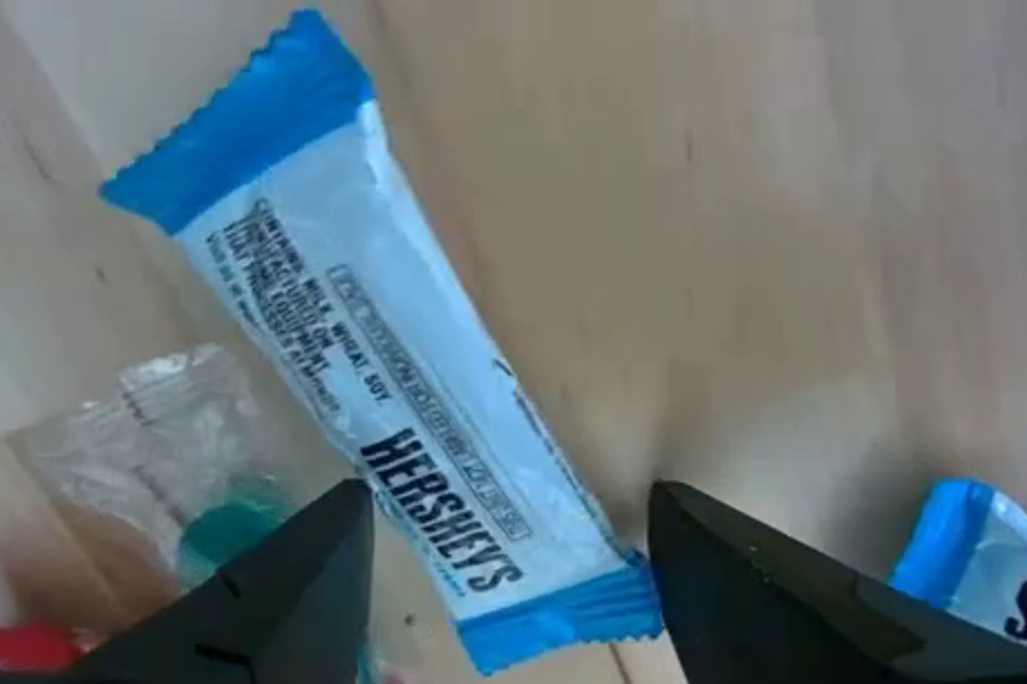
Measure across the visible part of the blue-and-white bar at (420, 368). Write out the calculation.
Real size ≈ 9.9 cm
Edge pixels: (208, 100), (635, 638)
Size in the image = √((635 − 208)² + (638 − 100)²) = 687 px
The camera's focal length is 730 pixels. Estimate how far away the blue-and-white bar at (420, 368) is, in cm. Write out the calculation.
Depth = focal length × real size ÷ size in the image = 730 × 9.9 ÷ 687 = 10.5 cm
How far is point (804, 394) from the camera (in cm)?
10.2
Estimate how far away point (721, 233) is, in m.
0.10
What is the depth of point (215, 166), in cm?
9.3
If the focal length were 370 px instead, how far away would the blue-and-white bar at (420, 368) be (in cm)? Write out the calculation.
Depth = focal length × real size ÷ size in the image = 370 × 9.9 ÷ 687 = 5.3 cm
